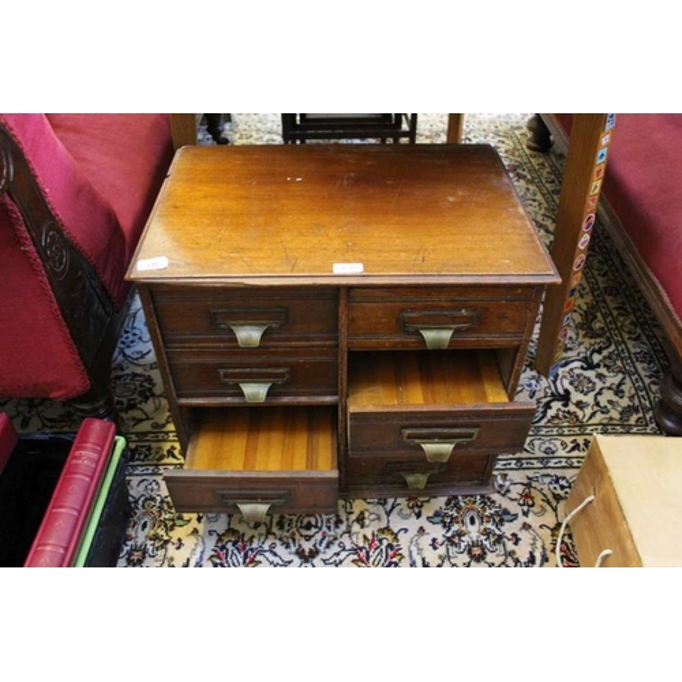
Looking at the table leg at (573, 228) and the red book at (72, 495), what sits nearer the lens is the red book.
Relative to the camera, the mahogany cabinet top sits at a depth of 1.2 metres.
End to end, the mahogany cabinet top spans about 0.5 metres.
